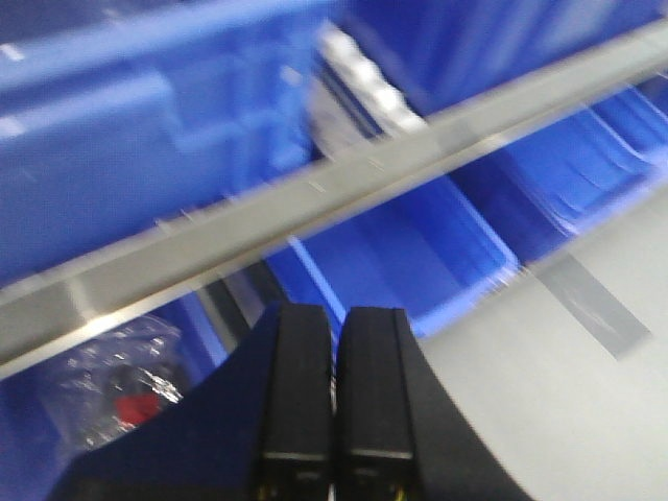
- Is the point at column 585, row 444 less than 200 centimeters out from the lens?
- Yes
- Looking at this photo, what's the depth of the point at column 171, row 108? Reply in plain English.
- Somewhere near 26.8 centimeters.
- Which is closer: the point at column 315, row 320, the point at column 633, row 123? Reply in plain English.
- The point at column 315, row 320, I think.
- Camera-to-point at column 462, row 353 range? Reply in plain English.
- 109.8 centimeters.
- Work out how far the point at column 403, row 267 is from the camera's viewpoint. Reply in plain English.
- I'd estimate 98.5 centimeters.
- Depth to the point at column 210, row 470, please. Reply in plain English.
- 6.4 centimeters from the camera.
